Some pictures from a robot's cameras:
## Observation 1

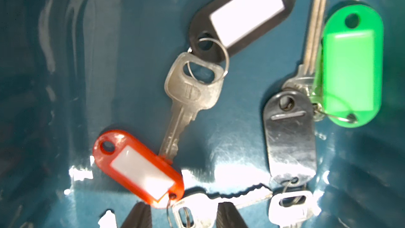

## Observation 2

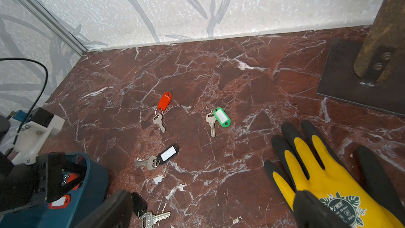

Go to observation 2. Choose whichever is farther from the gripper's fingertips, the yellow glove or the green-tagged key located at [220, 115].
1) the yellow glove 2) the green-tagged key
2)
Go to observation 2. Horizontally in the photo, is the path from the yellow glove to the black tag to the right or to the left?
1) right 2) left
2)
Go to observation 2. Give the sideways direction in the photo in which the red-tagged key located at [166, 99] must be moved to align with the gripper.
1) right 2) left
1)
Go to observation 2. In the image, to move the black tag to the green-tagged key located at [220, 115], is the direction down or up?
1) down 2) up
2)
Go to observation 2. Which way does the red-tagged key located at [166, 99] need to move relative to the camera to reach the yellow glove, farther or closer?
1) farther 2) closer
2)
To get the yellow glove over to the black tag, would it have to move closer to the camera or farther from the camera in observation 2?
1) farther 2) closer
1)
